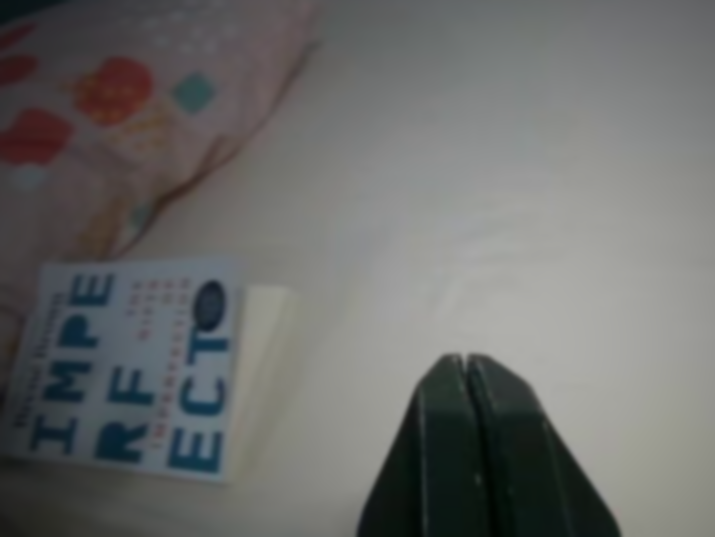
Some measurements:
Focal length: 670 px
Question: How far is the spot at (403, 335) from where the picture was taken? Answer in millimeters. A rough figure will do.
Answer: 432

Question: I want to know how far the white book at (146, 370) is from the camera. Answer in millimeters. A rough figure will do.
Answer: 463

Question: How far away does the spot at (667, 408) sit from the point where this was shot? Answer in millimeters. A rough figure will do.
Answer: 348

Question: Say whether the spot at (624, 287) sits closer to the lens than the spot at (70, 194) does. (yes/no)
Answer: Yes.

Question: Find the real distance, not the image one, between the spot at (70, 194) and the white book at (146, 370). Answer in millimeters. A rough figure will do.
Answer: 173

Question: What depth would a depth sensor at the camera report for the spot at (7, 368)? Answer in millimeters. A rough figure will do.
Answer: 511

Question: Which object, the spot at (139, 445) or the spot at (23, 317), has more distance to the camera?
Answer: spot at (23, 317)

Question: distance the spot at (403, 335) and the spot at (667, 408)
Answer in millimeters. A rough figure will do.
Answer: 163

